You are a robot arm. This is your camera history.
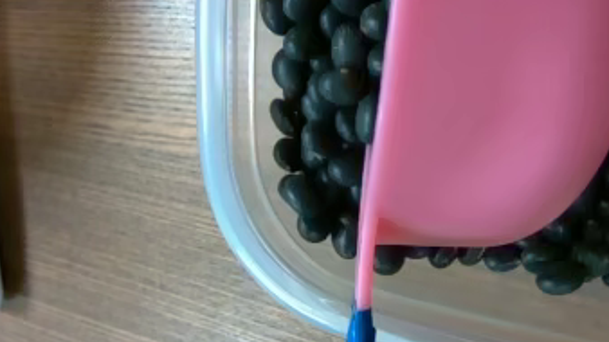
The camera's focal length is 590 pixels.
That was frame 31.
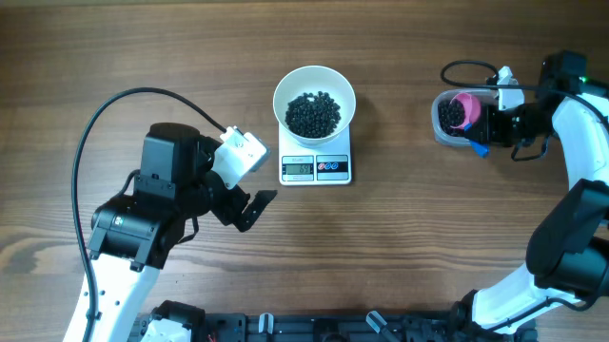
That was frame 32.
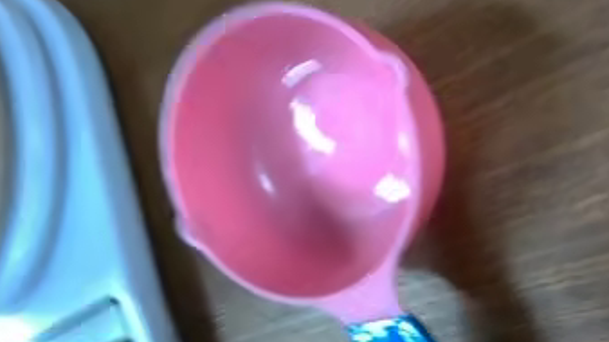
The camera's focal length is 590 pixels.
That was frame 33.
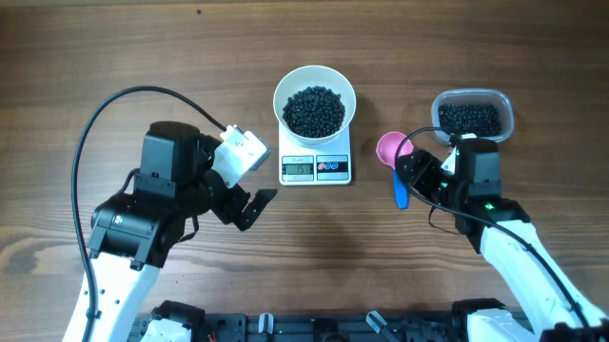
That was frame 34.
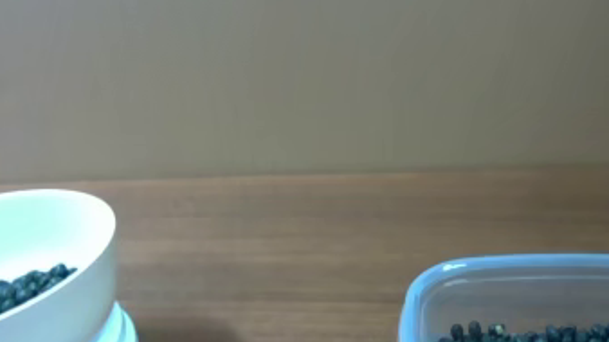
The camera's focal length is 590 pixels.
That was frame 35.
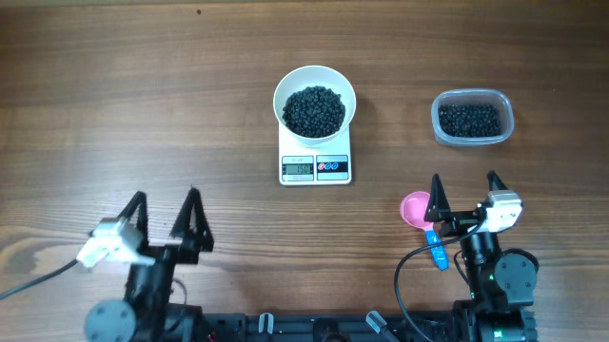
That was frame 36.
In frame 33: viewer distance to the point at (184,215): 6.3 in.
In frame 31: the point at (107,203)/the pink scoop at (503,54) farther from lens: The point at (107,203).
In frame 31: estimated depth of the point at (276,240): 5.2 in.
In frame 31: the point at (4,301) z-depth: 11.8 in.
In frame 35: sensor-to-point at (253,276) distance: 18.7 in.
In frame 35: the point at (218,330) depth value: 16.4 in.
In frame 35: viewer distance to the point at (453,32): 22.1 in.
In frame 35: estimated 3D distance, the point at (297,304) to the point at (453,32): 12.0 in.
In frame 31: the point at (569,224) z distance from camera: 5.0 in.
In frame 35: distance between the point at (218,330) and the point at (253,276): 2.6 in.
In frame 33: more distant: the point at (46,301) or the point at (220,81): The point at (46,301).
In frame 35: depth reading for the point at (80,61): 25.3 in.
